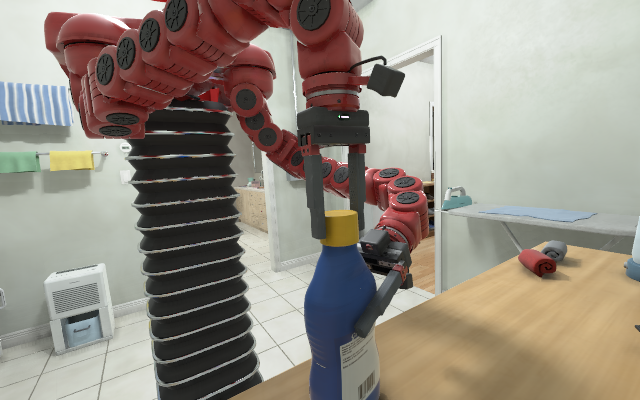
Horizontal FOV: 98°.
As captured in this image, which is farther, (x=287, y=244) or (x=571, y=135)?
(x=287, y=244)

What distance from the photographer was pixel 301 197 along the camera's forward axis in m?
3.330

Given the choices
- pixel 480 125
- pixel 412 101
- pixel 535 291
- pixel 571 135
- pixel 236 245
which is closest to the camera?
pixel 535 291

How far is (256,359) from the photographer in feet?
3.448

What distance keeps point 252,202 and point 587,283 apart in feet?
16.900

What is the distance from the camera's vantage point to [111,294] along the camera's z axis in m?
2.377

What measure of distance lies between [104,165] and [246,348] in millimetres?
2147

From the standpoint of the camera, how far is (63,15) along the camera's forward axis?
612mm

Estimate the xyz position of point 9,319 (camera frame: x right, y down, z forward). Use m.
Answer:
(-2.300, 0.885, 2.049)

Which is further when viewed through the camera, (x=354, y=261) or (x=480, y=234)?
(x=480, y=234)

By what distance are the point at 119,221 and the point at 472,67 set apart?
9.931 feet

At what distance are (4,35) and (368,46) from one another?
9.241 feet

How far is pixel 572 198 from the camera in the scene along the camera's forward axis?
156.6 centimetres

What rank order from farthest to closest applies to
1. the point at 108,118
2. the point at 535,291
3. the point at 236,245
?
the point at 236,245
the point at 535,291
the point at 108,118

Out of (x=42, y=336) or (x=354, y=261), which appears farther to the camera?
(x=42, y=336)

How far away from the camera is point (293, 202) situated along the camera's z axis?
327.6 centimetres

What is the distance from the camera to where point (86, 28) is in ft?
1.856

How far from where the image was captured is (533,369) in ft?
1.394

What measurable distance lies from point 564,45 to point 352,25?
74.92 inches

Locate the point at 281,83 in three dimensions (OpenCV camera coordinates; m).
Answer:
(-0.429, -1.298, 3.083)

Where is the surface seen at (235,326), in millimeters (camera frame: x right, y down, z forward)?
(-304, 455, 996)

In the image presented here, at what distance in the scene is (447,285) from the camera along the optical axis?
229.8cm

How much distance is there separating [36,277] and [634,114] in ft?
12.784
